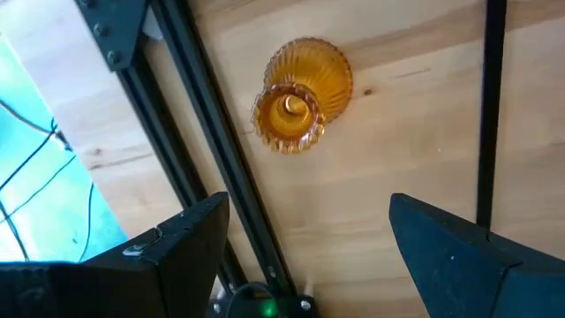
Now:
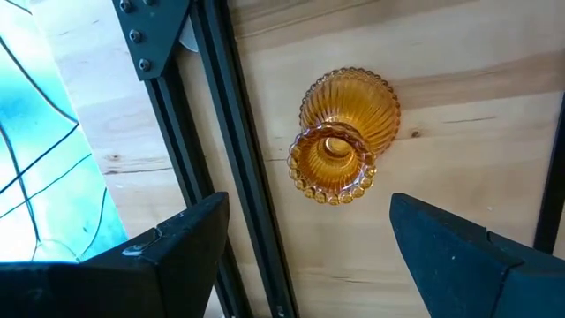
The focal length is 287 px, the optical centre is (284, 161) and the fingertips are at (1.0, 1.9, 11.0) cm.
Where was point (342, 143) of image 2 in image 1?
[299, 102]
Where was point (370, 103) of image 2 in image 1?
[323, 68]
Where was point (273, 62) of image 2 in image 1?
[233, 41]
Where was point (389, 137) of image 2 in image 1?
[344, 96]
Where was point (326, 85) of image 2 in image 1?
[282, 55]
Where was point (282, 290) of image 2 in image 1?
[271, 253]
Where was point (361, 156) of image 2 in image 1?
[311, 107]
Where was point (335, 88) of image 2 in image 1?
[289, 57]
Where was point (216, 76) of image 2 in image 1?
[183, 60]
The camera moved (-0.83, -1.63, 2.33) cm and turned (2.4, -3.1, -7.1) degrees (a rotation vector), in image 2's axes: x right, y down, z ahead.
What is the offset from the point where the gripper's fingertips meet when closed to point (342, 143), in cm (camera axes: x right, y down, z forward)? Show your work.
Match in image 1: (299, 102)
Lens distortion: small
Corrected for the turn = (299, 102) rotated by (-2.4, 3.1, 7.1) degrees = (321, 117)
Shift in y = 117 - 143 = -26 px
Pixels from centre = 117 - 161 = -44 px
Depth = (focal length * move down - pixels from centre * move ahead) / shift = (287 * (-1.63) - (-44) * 2.33) / (-26) = (-467.81 - (-102.52)) / (-26) = -365.29 / (-26) = 14.0 cm
Right of the camera = (x - centre x) * depth / focal length = (342 - 284) * 14.0 / 287 = 2.8 cm
Down from the camera = (y - centre y) * depth / focal length = (143 - 161) * 14.0 / 287 = -0.9 cm
From the fingertips = (right, down, depth) - fingertips = (2.8, -0.9, 14.0) - (1.0, 1.9, 11.0) = (1.8, -2.8, 3.0) cm
Between the fingers? no
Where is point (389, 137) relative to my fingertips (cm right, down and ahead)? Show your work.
Match in image 1: (344, 96)
Lens distortion: small
Corrected for the turn = (344, 96) rotated by (-2.4, 3.1, 7.1) degrees = (367, 117)
Shift in x = 367 - 389 = -22 px
Pixels from centre = 367 - 284 = 83 px
Depth = (focal length * move right - pixels from centre * move ahead) / shift = (287 * (-0.83) - 83 * 2.33) / (-22) = (-238.21 - 193.39) / (-22) = -431.6 / (-22) = 19.6 cm
Right of the camera = (x - centre x) * depth / focal length = (389 - 284) * 19.6 / 287 = 7.2 cm
Down from the camera = (y - centre y) * depth / focal length = (137 - 161) * 19.6 / 287 = -1.6 cm
From the fingertips = (right, down, depth) - fingertips = (7.2, -1.6, 19.6) - (1.0, 1.9, 11.0) = (6.2, -3.5, 8.6) cm
Between the fingers? no
